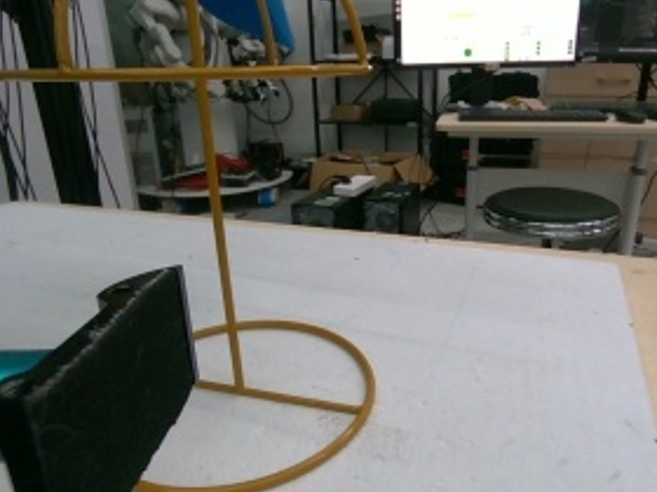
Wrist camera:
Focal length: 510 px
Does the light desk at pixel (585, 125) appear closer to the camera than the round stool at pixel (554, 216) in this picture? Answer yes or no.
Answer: No.
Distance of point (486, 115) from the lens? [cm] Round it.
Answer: 150
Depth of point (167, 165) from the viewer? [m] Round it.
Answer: 3.17
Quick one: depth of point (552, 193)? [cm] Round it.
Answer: 126
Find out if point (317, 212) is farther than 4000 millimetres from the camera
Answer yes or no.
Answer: No.
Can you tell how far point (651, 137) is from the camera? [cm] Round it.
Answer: 129
